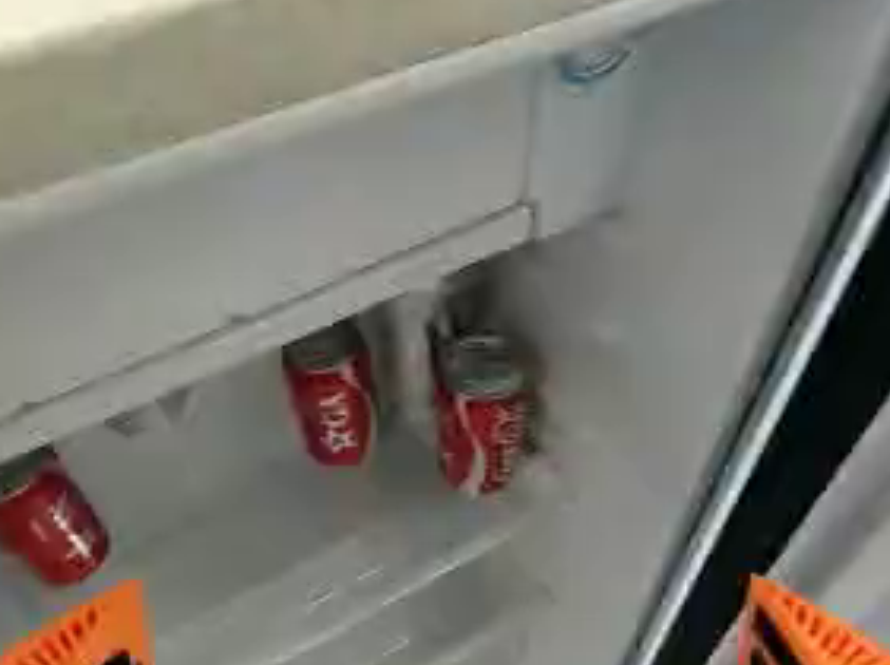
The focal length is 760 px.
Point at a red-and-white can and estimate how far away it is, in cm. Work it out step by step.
Location: (327, 368)
Edges: (292, 406), (372, 386)
Span in the image = sqrt((372 - 292)^2 + (406 - 386)^2) = 82 px
True span ≈ 5.4 cm
Distance = focal length * true span / span in the image = 760 * 5.4 / 82 = 50.0 cm
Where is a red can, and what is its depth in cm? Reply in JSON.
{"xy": [33, 511], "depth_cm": 43.3}
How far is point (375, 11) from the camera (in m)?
0.128
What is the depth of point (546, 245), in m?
0.407
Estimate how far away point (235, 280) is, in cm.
25.6
